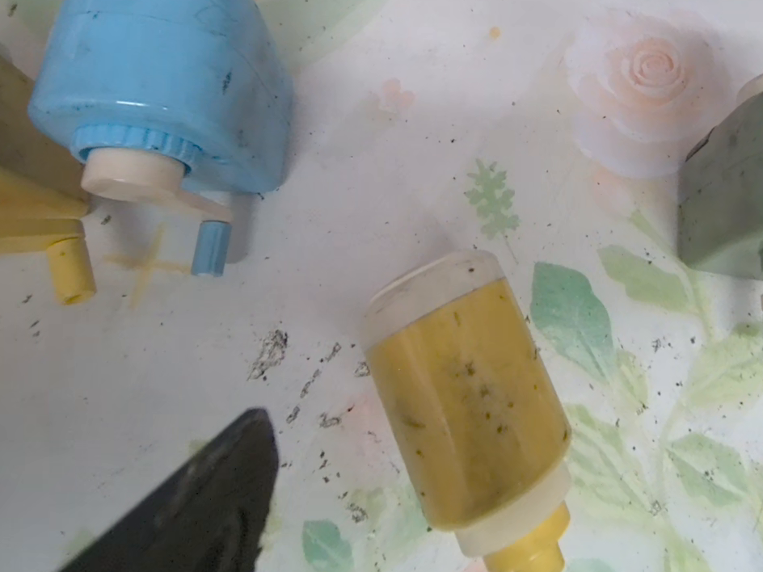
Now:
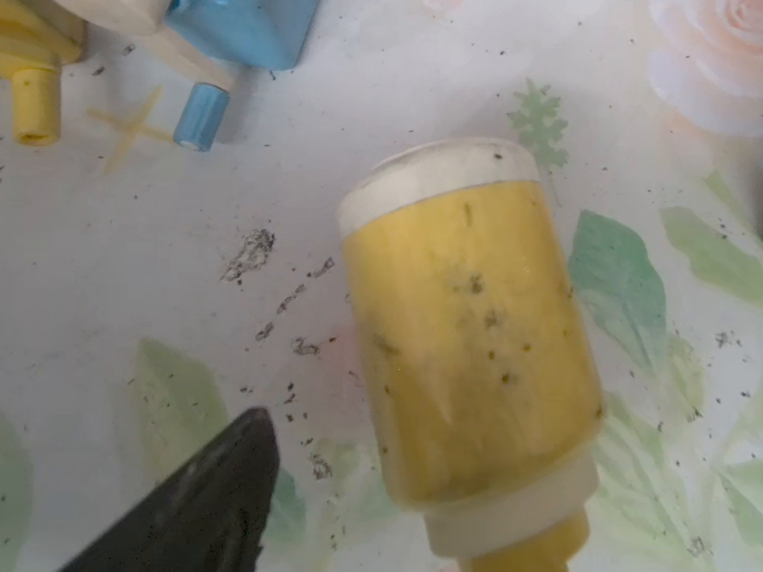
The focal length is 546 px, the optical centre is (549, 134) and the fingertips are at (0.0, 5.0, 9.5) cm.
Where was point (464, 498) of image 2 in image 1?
[481, 516]
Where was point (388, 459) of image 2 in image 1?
[425, 500]
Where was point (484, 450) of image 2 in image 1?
[492, 481]
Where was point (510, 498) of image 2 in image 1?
[511, 506]
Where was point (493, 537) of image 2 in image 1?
[504, 536]
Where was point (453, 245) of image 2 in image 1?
[450, 344]
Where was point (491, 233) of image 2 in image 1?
[474, 328]
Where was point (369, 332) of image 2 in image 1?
[400, 415]
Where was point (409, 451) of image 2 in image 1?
[440, 492]
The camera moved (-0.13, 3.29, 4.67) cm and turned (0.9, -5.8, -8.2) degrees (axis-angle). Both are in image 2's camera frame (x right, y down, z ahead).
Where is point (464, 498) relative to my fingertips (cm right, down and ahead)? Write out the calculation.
In image 1: (481, 516)
Lens distortion: small, but non-square pixels can throw off triangulation
Depth ~ 9.2 cm
Right of the camera ~ -1.4 cm
Down from the camera ~ 5.8 cm
Offset = (right, down, depth) - fingertips = (-1.4, 5.8, 9.2) - (0.0, 5.0, 9.5) = (-1.4, 0.8, -0.3) cm
Between the fingers? yes
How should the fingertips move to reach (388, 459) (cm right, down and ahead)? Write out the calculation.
In image 1: (425, 500)
Lens distortion: small, but non-square pixels can throw off triangulation
Depth ~ 10.2 cm
Right of the camera ~ -3.0 cm
Down from the camera ~ 5.7 cm
Offset = (right, down, depth) - fingertips = (-3.0, 5.7, 10.2) - (0.0, 5.0, 9.5) = (-3.0, 0.7, 0.7) cm
Between the fingers? maybe
